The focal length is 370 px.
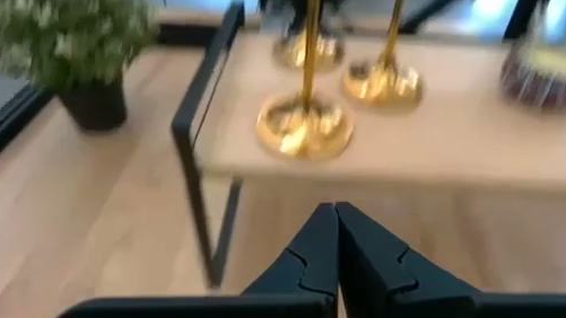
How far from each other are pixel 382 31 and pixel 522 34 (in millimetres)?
243

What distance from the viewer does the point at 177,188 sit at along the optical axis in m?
0.419

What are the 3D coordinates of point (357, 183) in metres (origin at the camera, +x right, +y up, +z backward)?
(0.048, -0.015, -0.233)

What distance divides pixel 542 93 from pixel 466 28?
1.805 ft

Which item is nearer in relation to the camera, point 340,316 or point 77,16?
point 340,316

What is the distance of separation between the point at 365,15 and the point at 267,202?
0.548 meters

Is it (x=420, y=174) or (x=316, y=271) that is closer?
(x=316, y=271)

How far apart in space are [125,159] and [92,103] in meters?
0.079

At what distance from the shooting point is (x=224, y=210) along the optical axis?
1.298 ft

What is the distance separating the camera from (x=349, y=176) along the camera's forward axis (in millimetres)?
234

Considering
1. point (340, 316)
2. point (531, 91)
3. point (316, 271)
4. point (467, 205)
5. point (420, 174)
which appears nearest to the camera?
point (316, 271)

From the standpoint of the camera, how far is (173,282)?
13.18 inches

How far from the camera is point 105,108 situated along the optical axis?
46.3 cm

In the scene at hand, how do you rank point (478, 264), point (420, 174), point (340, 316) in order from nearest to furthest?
point (420, 174) → point (340, 316) → point (478, 264)

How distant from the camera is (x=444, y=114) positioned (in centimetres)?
28.3

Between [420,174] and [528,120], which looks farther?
[528,120]

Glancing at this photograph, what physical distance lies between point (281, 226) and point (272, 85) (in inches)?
6.02

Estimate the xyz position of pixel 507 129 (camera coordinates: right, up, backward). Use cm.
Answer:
(17.2, 2.3, -27.1)

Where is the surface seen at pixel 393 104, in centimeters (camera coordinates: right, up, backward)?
(8.7, 4.3, -28.3)

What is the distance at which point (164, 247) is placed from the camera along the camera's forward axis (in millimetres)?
361

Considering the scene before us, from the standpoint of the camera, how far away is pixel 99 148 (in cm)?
46.3

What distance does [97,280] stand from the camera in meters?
0.335

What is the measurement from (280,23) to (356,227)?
2.097 ft
